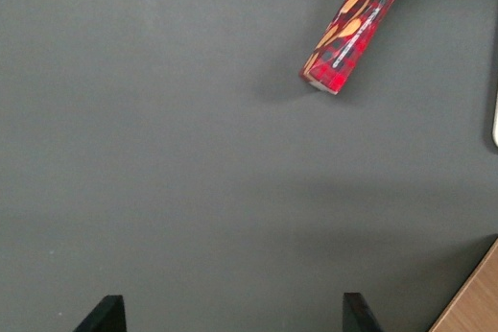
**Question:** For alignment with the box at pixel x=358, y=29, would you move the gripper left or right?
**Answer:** Hmm, right.

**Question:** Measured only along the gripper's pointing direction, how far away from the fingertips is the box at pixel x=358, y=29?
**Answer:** 10.1 inches from the fingertips.

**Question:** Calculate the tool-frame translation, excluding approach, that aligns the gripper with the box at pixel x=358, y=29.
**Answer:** Move the gripper 4.7 inches right and 6.7 inches up.

